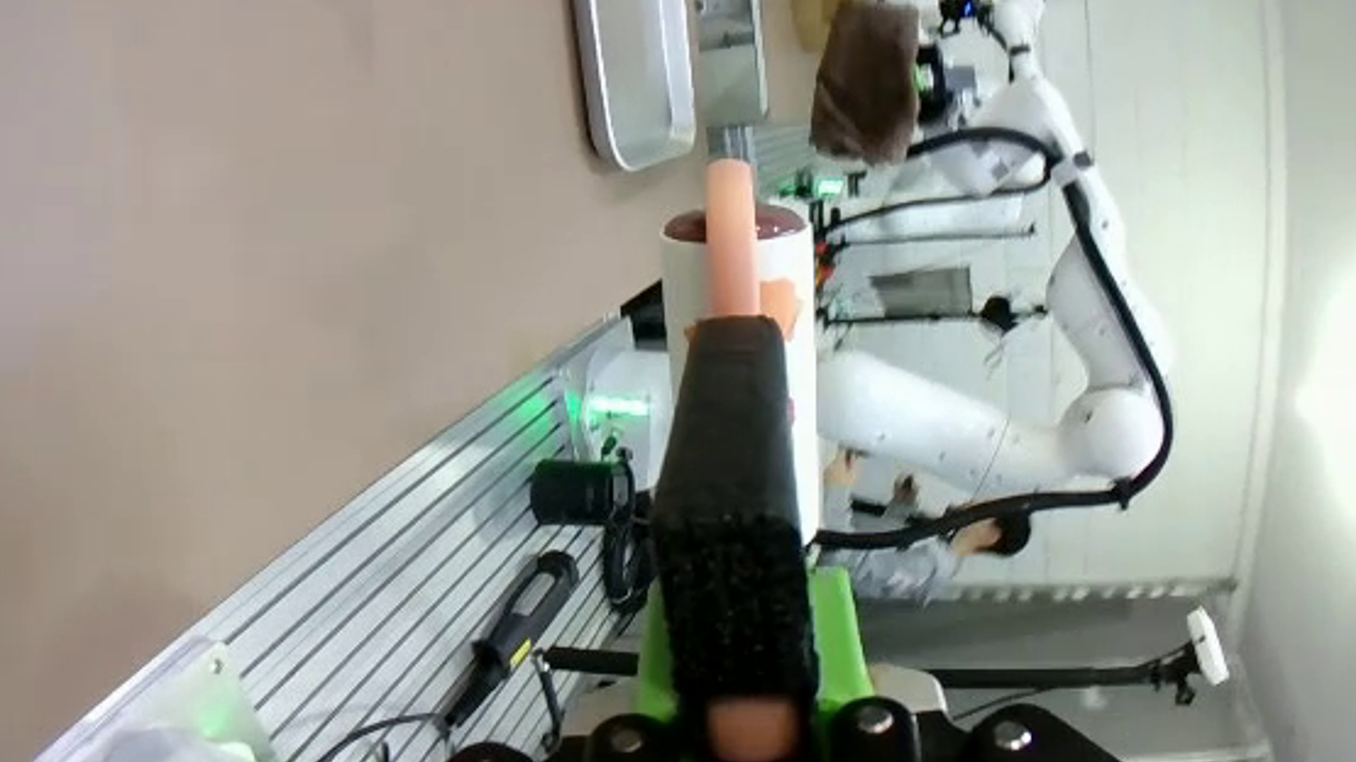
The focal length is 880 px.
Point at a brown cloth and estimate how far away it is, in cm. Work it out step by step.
Location: (866, 86)
Edges: (816, 75), (913, 87)
Apparent size = sqrt((913 - 816)^2 + (87 - 75)^2) = 98 px
Physical size ≈ 9.3 cm
Depth = focal length * physical size / apparent size = 880 * 9.3 / 98 = 83.5 cm
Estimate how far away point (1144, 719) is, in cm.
353.7
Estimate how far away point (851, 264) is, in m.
2.936
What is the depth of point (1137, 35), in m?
3.293
